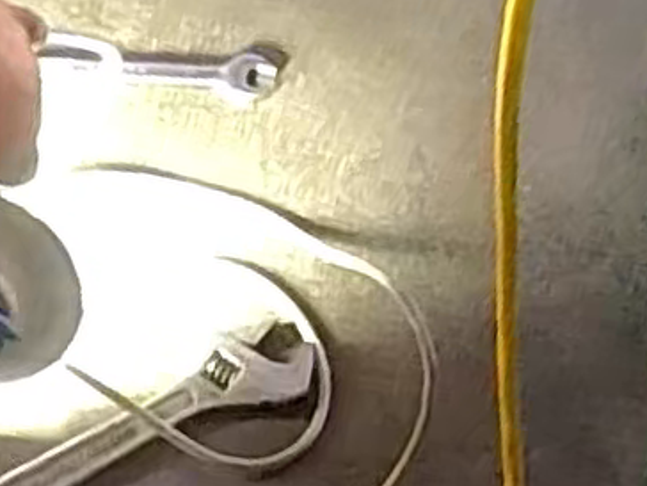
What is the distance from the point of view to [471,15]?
1.015 m

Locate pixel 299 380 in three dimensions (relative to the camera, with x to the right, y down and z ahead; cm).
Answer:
(-1.7, 9.4, 80.7)

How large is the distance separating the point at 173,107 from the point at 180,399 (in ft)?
0.880

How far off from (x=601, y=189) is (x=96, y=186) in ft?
1.265

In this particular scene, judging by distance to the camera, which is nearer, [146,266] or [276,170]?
[146,266]

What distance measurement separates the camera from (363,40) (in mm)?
999

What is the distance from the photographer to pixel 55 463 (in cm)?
74.8

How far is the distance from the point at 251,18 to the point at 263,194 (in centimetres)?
18.5

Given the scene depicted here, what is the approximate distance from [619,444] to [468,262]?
0.548 ft

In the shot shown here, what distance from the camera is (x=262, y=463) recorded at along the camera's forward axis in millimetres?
767

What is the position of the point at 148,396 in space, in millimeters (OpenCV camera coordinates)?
(-116, 101, 771)

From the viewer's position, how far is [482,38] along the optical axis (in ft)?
3.267

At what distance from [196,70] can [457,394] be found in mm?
353

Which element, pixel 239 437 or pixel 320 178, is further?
pixel 320 178

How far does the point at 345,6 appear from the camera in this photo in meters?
1.023

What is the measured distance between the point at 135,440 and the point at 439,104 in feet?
1.253

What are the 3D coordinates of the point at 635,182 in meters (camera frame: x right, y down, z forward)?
(0.235, -0.045, 0.908)

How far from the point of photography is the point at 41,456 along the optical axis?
29.42 inches

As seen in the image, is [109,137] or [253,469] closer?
[253,469]

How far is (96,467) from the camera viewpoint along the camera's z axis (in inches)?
29.59

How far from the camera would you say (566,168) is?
943mm
